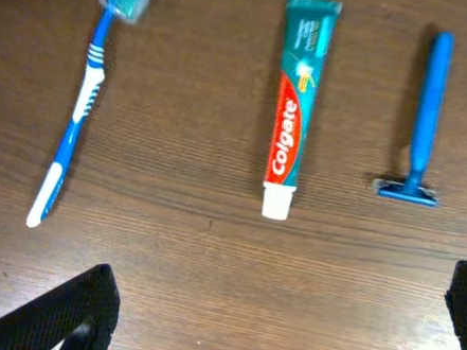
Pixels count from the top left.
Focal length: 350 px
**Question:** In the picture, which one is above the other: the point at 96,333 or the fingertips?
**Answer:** the fingertips

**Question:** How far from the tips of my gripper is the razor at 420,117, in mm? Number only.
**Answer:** 168

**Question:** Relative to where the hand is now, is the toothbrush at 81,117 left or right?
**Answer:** left

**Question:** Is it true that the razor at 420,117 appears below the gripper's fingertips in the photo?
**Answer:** no

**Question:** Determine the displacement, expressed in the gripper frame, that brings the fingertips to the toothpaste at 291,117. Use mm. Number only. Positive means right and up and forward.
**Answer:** (+4, +1, +136)

